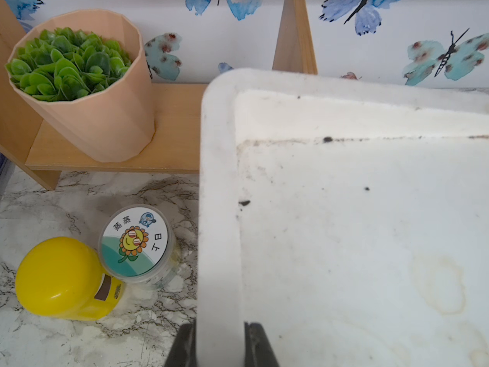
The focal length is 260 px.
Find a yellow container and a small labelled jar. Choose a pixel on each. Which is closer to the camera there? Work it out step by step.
Yellow container: at (65, 287), depth ≈ 24.6 cm
Small labelled jar: at (140, 248), depth ≈ 28.5 cm
Comparison: 24.6 < 28.5
Closer to the camera: yellow container
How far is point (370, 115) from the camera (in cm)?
13.7
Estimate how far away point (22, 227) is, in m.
0.388
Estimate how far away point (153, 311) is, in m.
0.335
